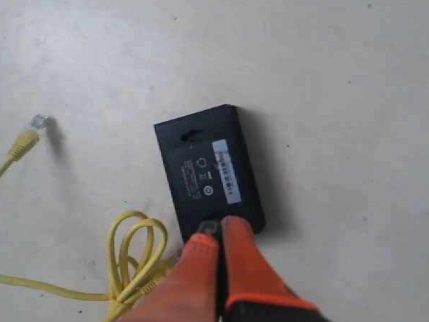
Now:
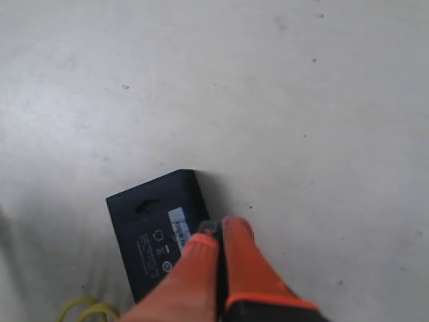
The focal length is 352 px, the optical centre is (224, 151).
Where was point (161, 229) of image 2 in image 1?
[204, 157]
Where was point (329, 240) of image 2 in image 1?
[357, 179]
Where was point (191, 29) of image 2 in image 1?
out of view
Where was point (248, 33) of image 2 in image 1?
out of view
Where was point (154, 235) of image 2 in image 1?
[198, 162]
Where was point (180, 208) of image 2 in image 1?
[223, 140]
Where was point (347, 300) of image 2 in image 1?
[366, 232]
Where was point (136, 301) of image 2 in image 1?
[178, 217]
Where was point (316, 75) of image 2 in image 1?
[368, 20]
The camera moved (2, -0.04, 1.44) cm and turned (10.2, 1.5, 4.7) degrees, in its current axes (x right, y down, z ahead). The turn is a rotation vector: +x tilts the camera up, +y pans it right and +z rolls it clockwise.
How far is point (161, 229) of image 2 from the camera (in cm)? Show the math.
In image 1: (204, 157)
Lens distortion: small
Corrected for the turn = (204, 157) rotated by (-10.2, -1.5, -4.7) degrees = (197, 223)
Disparity in x = 197 - 161 = 36 px
Pixels from centre = 197 - 224 = -27 px
Depth = (focal length * move right - pixels from centre * move ahead) / disparity = (352 * 2 - (-27) * 1.44) / 36 = (704 - (-38.88)) / 36 = 742.88 / 36 = 20.6 cm
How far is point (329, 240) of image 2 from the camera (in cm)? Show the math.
In image 1: (357, 179)
Lens distortion: small
Corrected for the turn = (357, 179) rotated by (-10.2, -1.5, -4.7) degrees = (355, 232)
Disparity in x = 355 - 329 = 26 px
Pixels from centre = 355 - 224 = 131 px
Depth = (focal length * move right - pixels from centre * move ahead) / disparity = (352 * 2 - 131 * 1.44) / 26 = (704 - 188.64) / 26 = 515.36 / 26 = 19.8 cm
